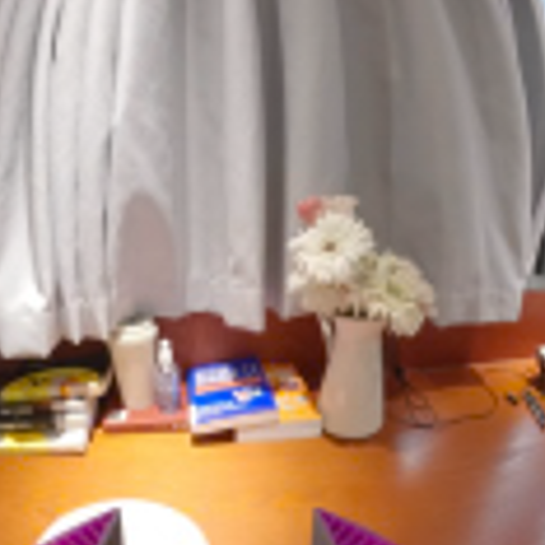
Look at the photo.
Check if the spot at (309, 305) is closer to camera than the spot at (197, 333).
Options: Yes | No
-> Yes
Please determine whether the spot at (300, 542) is closer to the camera than the spot at (137, 356).
Options: Yes | No
-> Yes
please estimate depth for the spot at (132, 500)
Options: 23.6 cm | 11.4 cm | 49.0 cm | 5.5 cm
-> 49.0 cm
What distance is the spot at (361, 76) from the camera at?
Options: 47.9 cm | 107.6 cm | 32.0 cm | 71.8 cm
-> 71.8 cm
Does the gap between the lens and the spot at (328, 263) exceed 40 cm?
Options: Yes | No
-> Yes
How far is it from the spot at (361, 76) over to the spot at (328, 263)?
Options: 21.0 cm | 42.4 cm
-> 42.4 cm
